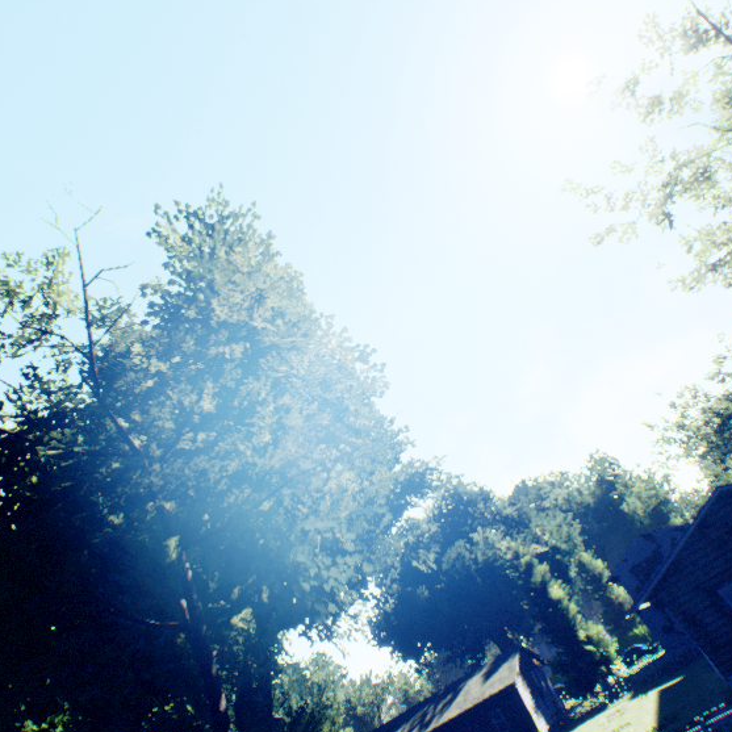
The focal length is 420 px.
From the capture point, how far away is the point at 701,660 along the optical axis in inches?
1218

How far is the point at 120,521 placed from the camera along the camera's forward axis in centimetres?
1239

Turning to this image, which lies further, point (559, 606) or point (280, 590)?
point (559, 606)

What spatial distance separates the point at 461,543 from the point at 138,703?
37282mm

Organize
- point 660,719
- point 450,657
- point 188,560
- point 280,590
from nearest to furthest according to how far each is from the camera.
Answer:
point 188,560, point 280,590, point 660,719, point 450,657

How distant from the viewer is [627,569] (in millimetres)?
46017

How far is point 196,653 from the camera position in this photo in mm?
12521

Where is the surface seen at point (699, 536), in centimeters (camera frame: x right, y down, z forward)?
(1529, 785, 1893)

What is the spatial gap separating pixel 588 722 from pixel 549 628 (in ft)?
27.7

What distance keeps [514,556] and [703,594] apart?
99.1ft

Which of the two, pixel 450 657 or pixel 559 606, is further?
pixel 450 657

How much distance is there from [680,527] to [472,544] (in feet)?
77.4

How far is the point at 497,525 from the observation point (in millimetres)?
61431

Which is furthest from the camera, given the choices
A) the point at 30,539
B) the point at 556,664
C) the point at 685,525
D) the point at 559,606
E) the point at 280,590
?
the point at 685,525

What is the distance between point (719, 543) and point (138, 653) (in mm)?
26545

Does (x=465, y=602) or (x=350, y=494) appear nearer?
(x=350, y=494)

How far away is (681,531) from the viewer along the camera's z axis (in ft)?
147

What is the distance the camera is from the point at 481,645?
1814 inches

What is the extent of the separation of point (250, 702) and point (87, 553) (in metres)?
18.4

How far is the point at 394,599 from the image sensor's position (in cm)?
5044

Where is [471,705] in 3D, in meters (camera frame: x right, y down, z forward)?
(8.48, 27.37, 33.41)

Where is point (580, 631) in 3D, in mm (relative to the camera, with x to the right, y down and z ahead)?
(20310, 25217, 39236)

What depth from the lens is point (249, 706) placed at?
2370 cm
